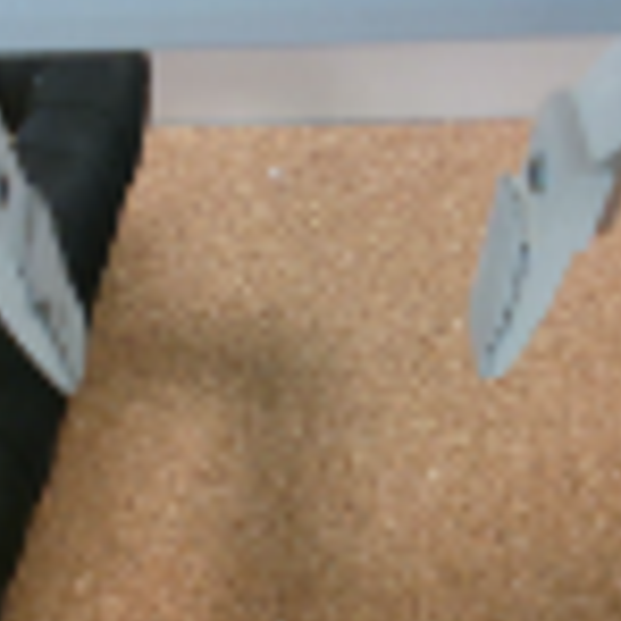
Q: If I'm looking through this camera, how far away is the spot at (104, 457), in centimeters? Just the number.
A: 34
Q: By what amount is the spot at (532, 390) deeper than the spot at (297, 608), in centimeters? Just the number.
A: 5
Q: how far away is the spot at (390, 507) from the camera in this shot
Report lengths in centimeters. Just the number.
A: 32
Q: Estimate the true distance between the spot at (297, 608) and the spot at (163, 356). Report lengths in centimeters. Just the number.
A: 12
